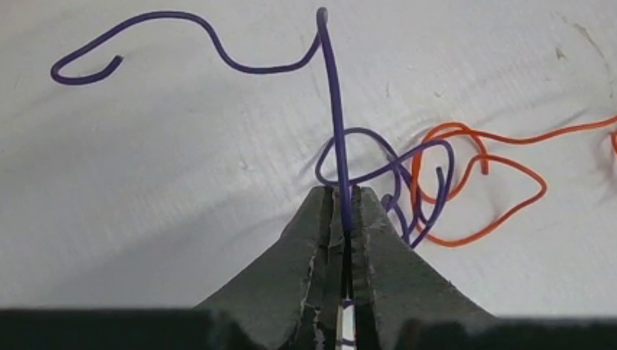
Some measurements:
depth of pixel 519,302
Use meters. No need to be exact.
0.24 m
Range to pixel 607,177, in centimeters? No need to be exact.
25 cm
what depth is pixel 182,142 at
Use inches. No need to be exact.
9 in
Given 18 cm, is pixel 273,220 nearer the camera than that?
No
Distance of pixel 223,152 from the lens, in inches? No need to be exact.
9 in
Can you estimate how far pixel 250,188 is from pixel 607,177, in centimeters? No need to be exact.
15 cm
